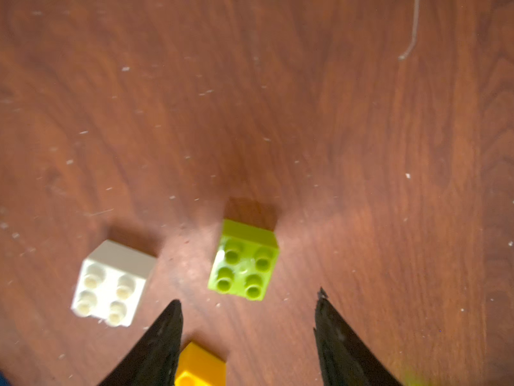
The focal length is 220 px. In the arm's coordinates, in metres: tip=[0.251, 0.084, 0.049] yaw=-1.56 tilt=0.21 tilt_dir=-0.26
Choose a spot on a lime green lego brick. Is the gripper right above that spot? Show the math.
Lime green lego brick: at (247, 255)
Where the gripper would land: (254, 287)
Offset right in the picture ≈ -0.004 m
Offset up in the picture ≈ 0.016 m
Picture right, in the arm's axes = (cos(yaw), sin(yaw)) = (cos(-1.56), sin(-1.56)) = (0.011, -1.000)
Picture up, in the arm's axes = (-sin(yaw), cos(yaw)) = (1.000, 0.011)
Move = offset right · picture right + offset up · picture up = -0.004 · (0.011, -1.000) + 0.016 · (1.000, 0.011) = (0.016, 0.004) m
Target = tip + move = (0.251, 0.084) + (0.016, 0.004) = (0.267, 0.088) m
Distance to move = √(0.016² + 0.004²) = 0.016 m
Lined up (within 0.02 m)? 0.016 < 0.02, so yes
